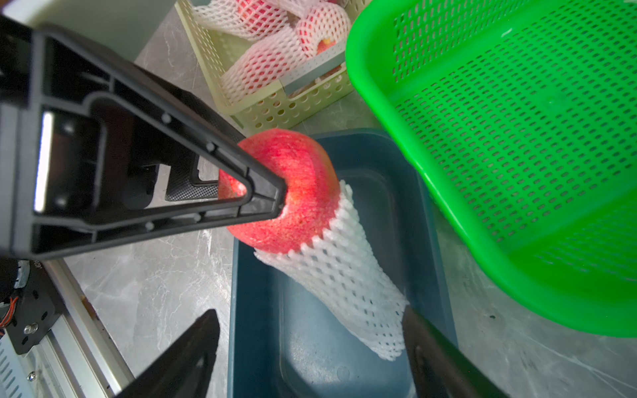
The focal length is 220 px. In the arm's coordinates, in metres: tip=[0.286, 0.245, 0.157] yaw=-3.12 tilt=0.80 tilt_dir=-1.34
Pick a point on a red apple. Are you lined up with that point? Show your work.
Red apple: at (286, 151)
Going straight down, the gripper lands at: (326, 309)
Offset right in the image ≈ -0.009 m
Offset up in the image ≈ 0.067 m
Image right, in the arm's axes = (cos(yaw), sin(yaw)) = (cos(-3.12), sin(-3.12)) = (-1.000, -0.022)
Image up, in the arm's axes = (-sin(yaw), cos(yaw)) = (0.022, -1.000)
Move = offset right · image right + offset up · image up = -0.009 · (-1.000, -0.022) + 0.067 · (0.022, -1.000) = (0.010, -0.067) m
Goal = tip + move = (0.286, 0.245) + (0.010, -0.067) = (0.296, 0.178) m
Distance to move = √(0.010² + (-0.067)²) = 0.068 m
Lined up (within 0.02 m)? 0.068 ≥ 0.02, so no
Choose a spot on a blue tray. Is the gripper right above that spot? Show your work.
Blue tray: at (295, 354)
Going straight down, the gripper lands at: (326, 309)
Offset right in the image ≈ -0.048 m
Offset up in the image ≈ -0.054 m
Image right, in the arm's axes = (cos(yaw), sin(yaw)) = (cos(-3.12), sin(-3.12)) = (-1.000, -0.022)
Image up, in the arm's axes = (-sin(yaw), cos(yaw)) = (0.022, -1.000)
Move = offset right · image right + offset up · image up = -0.048 · (-1.000, -0.022) + (-0.054) · (0.022, -1.000) = (0.047, 0.055) m
Goal = tip + move = (0.286, 0.245) + (0.047, 0.055) = (0.333, 0.300) m
Distance to move = √(0.047² + 0.055²) = 0.072 m
Lined up (within 0.02 m)? 0.072 ≥ 0.02, so no
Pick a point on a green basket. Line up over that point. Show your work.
Green basket: at (498, 89)
Going straight down, the gripper lands at: (326, 309)
Offset right in the image ≈ 0.181 m
Offset up in the image ≈ 0.202 m
Image right, in the arm's axes = (cos(yaw), sin(yaw)) = (cos(-3.12), sin(-3.12)) = (-1.000, -0.022)
Image up, in the arm's axes = (-sin(yaw), cos(yaw)) = (0.022, -1.000)
Move = offset right · image right + offset up · image up = 0.181 · (-1.000, -0.022) + 0.202 · (0.022, -1.000) = (-0.177, -0.206) m
Goal = tip + move = (0.286, 0.245) + (-0.177, -0.206) = (0.109, 0.039) m
Distance to move = √((-0.177)² + (-0.206)²) = 0.272 m
Lined up to begin with (within 0.02 m)? 0.272 ≥ 0.02, so no
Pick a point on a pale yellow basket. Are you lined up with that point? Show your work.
Pale yellow basket: at (266, 109)
Going straight down, the gripper lands at: (326, 309)
Offset right in the image ≈ -0.072 m
Offset up in the image ≈ 0.179 m
Image right, in the arm's axes = (cos(yaw), sin(yaw)) = (cos(-3.12), sin(-3.12)) = (-1.000, -0.022)
Image up, in the arm's axes = (-sin(yaw), cos(yaw)) = (0.022, -1.000)
Move = offset right · image right + offset up · image up = -0.072 · (-1.000, -0.022) + 0.179 · (0.022, -1.000) = (0.076, -0.177) m
Goal = tip + move = (0.286, 0.245) + (0.076, -0.177) = (0.362, 0.068) m
Distance to move = √(0.076² + (-0.177)²) = 0.193 m
Lined up (within 0.02 m)? 0.193 ≥ 0.02, so no
